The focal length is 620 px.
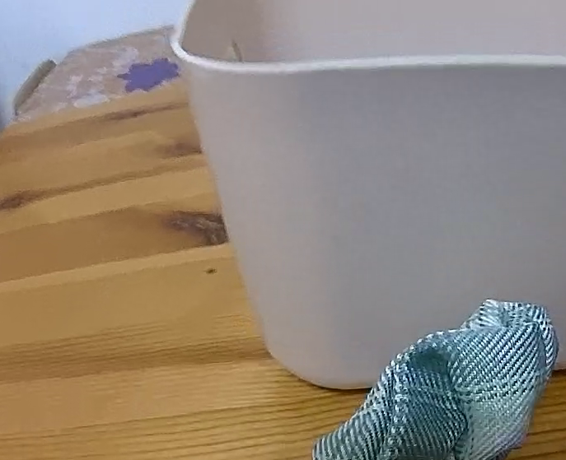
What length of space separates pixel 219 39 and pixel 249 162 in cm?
10.4

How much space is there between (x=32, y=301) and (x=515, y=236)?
225 mm

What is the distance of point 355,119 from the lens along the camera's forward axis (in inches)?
4.93

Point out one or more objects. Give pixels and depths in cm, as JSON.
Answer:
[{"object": "big beige plastic bin", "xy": [554, 203], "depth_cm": 13.4}, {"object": "knotty pine table", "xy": [60, 302], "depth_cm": 27.3}, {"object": "bunched-up teal cloth", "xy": [439, 434], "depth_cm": 9.4}]

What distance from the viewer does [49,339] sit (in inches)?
9.98

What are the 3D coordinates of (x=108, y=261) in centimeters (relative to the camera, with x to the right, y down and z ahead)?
(-8.6, 1.3, 29.2)

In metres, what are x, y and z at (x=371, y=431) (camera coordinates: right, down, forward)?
(0.014, 0.033, 0.095)

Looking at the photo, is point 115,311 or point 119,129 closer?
point 115,311

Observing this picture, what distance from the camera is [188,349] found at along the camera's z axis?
0.768 ft

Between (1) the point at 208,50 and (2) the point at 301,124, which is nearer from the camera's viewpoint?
(2) the point at 301,124

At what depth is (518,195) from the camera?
13.3 cm

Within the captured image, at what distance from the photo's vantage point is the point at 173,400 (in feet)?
0.703

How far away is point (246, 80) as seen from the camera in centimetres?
12.6

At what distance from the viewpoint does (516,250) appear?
14.3cm

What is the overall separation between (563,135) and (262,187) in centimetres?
6.9

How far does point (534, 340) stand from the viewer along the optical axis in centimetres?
9.9

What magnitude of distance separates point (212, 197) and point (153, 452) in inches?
6.15

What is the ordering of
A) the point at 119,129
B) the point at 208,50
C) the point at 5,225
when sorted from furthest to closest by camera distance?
the point at 119,129, the point at 5,225, the point at 208,50
